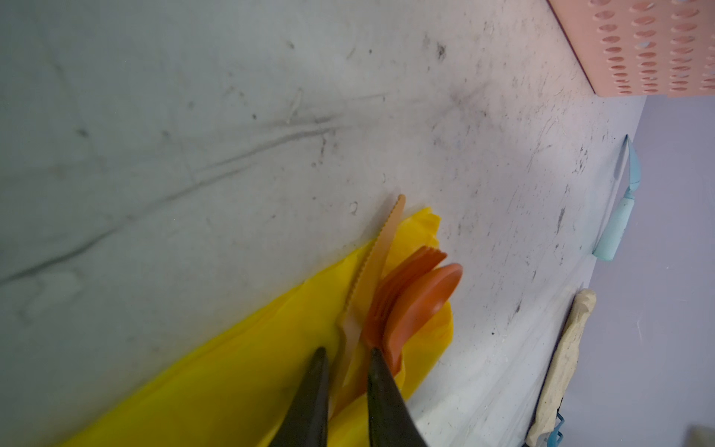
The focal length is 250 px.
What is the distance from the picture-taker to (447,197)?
130mm

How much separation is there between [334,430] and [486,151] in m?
0.147

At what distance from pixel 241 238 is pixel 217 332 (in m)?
0.026

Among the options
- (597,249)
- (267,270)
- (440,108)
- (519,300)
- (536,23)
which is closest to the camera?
(267,270)

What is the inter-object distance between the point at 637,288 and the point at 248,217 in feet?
2.399

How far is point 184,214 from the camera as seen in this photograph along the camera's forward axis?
2.42 inches

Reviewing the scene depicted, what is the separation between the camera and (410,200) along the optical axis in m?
0.112

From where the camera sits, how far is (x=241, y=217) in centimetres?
7.0

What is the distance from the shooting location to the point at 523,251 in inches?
8.58

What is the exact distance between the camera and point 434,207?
4.87 inches

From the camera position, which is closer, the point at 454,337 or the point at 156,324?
the point at 156,324

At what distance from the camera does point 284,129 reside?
72 millimetres

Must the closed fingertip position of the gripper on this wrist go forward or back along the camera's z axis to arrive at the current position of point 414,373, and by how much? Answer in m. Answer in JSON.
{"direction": "forward", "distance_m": 0.026}

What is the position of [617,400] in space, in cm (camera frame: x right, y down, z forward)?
(52.6, 33.3, 49.5)

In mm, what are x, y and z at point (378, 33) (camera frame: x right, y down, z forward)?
(9, -59, 85)

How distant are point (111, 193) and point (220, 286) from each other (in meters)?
0.032

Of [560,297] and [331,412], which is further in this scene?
[560,297]

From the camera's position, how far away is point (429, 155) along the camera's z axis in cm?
11.4

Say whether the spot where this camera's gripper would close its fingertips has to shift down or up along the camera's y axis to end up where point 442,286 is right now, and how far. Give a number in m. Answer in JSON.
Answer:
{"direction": "up", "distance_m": 0.025}

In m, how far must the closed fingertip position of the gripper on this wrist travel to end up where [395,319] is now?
0.024

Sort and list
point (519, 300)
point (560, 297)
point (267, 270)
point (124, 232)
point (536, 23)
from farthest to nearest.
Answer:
1. point (560, 297)
2. point (519, 300)
3. point (536, 23)
4. point (267, 270)
5. point (124, 232)

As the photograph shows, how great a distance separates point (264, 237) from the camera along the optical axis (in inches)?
2.94

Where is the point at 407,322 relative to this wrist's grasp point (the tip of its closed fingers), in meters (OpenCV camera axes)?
(0.024, -0.012, 0.008)

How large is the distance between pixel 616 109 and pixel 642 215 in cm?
30.0

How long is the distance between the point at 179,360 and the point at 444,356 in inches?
6.00

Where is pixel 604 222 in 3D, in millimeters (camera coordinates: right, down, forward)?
(464, 5, 458)
